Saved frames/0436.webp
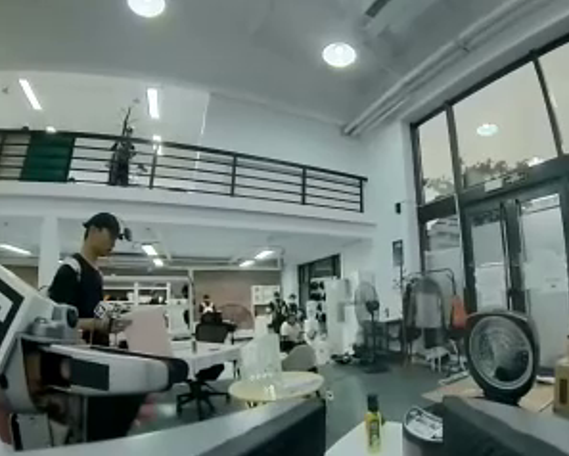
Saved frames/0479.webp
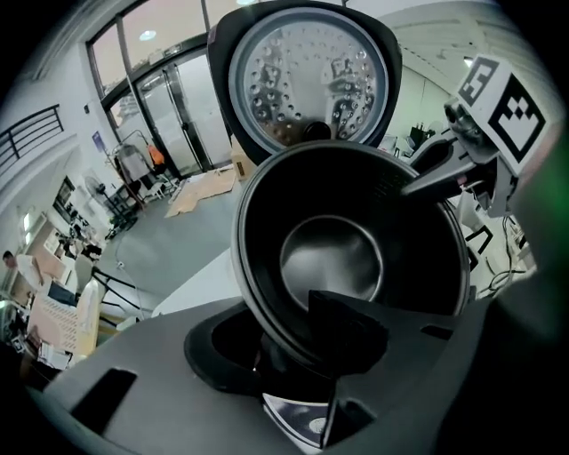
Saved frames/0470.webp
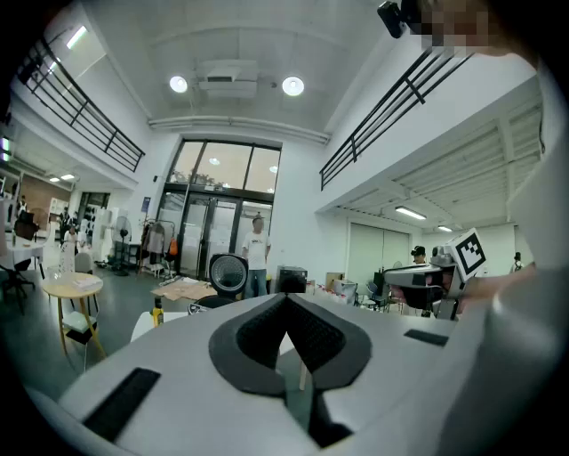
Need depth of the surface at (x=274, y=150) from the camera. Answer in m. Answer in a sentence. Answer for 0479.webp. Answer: The depth is 0.2m.
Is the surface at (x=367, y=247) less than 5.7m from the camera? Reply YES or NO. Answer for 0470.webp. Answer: YES
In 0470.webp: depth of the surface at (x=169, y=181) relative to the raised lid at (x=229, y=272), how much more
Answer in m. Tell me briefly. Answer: Around 2.5m deeper.
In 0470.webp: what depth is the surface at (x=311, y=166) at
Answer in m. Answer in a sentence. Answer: It's 3.9m away.
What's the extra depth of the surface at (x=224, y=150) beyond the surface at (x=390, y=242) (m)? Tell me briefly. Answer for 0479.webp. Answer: Around 2.3m, I think.
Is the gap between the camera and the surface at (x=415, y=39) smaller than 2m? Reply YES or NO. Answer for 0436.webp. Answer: NO
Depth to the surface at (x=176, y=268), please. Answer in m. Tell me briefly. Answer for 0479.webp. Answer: Approximately 1.2m.
